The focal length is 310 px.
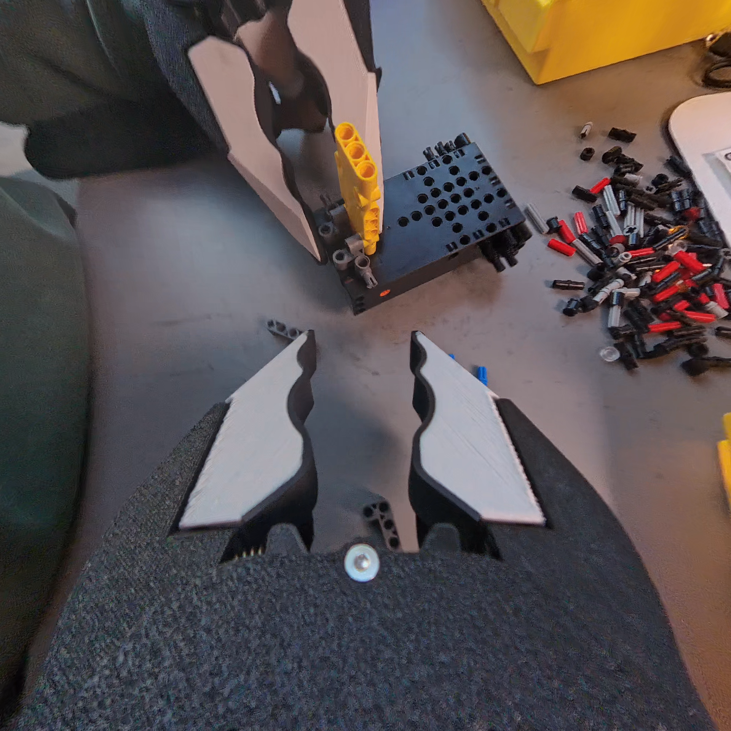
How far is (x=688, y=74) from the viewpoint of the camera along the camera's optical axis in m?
0.226

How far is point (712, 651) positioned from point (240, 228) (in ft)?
1.112

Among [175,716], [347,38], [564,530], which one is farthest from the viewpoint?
[347,38]

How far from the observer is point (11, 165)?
0.272 meters

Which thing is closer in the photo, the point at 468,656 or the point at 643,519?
the point at 468,656

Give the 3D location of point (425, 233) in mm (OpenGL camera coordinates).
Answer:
(31, 69, -161)

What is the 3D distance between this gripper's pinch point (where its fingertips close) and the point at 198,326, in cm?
12.3

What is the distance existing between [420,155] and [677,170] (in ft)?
0.554

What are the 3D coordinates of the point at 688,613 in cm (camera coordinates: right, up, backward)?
(14.2, -10.9, -13.4)

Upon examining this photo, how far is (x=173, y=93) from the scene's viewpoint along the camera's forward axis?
0.781 feet

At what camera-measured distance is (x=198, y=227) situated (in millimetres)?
229

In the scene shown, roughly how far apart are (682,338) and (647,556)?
4.43 inches

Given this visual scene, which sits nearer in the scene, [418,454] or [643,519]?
[418,454]

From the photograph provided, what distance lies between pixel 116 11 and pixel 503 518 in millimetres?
338

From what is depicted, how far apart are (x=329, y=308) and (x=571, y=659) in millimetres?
182

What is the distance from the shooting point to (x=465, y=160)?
0.169m

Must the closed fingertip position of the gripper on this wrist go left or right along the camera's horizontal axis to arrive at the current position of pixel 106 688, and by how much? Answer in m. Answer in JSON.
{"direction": "left", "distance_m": 0.033}

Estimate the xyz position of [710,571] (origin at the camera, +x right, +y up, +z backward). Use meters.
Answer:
(0.155, -0.093, -0.138)

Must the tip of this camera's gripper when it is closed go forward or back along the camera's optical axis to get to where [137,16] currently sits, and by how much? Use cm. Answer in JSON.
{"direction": "forward", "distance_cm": 4.1}

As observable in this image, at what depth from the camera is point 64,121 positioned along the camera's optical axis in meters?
0.244

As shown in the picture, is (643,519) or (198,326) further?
(198,326)

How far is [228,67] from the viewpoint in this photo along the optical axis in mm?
136

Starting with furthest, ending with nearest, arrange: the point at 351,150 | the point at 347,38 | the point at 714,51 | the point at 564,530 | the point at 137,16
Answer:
1. the point at 714,51
2. the point at 137,16
3. the point at 347,38
4. the point at 351,150
5. the point at 564,530

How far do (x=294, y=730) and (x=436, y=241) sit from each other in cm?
16.9

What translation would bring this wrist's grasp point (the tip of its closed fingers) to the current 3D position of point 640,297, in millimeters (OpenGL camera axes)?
(161, 25, -26)

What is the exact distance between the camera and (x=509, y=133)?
227 millimetres

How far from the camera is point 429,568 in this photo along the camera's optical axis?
0.167 feet
